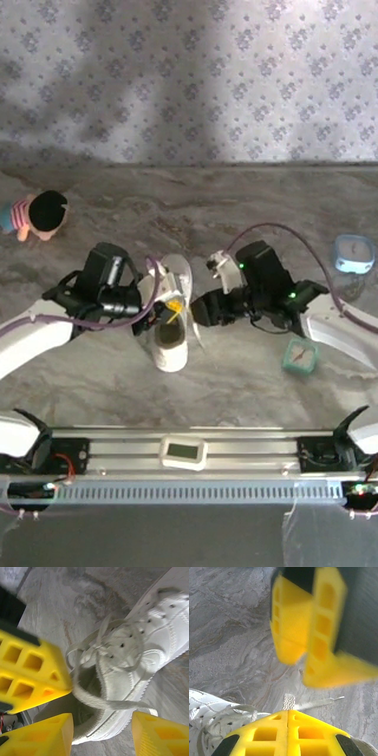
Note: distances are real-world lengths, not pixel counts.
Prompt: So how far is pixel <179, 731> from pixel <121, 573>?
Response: 29.5 centimetres

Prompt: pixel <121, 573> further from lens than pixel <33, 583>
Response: nope

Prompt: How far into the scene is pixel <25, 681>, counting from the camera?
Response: 9.5 centimetres

